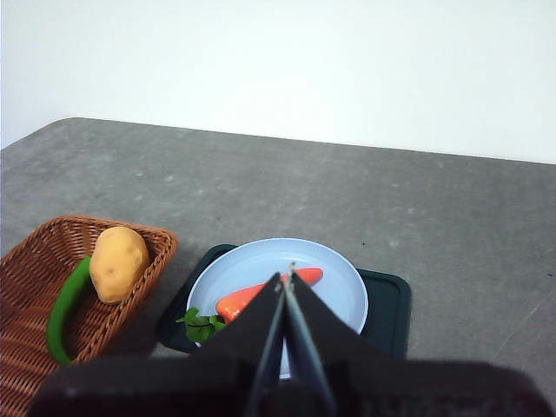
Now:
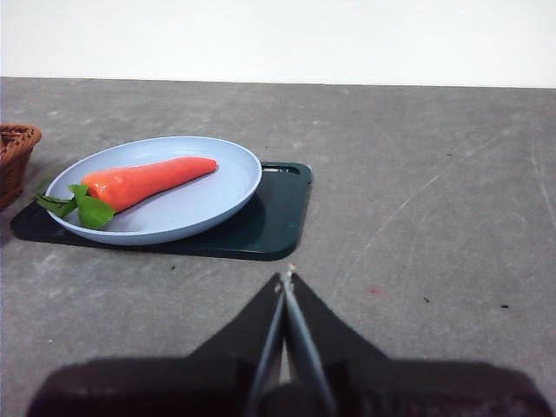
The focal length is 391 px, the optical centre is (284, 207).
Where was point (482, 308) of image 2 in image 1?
out of view
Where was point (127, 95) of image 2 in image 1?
[230, 156]
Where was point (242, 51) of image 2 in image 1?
[338, 116]
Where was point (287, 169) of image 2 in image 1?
[386, 283]
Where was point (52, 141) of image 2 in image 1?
[173, 217]
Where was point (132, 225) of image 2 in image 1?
hidden
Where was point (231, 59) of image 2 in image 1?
[326, 122]
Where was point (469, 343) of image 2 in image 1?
out of view
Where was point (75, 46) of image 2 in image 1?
[183, 101]
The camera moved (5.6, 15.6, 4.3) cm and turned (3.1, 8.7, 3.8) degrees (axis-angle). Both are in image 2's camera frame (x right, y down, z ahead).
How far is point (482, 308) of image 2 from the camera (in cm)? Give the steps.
Match in image 1: out of view, so can't triangulate
Estimated depth ≈ 27.7 cm
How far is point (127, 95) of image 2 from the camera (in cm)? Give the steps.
Match in image 1: (230, 156)
Lens distortion: small
Corrected for the turn = (230, 156) rotated by (-3.1, -8.7, -3.8) degrees = (166, 182)
Disparity in y = 182 − 95 = 87 px
Pixels from centre = 182 − 207 = -25 px
Depth = (focal length × move down − pixels from centre × move ahead) / disparity = (391 × 15.6 − (-25) × 4.3) / 87 = (6099.6 − (-107.5)) / 87 = 6207.1 / 87 = 71.3 cm
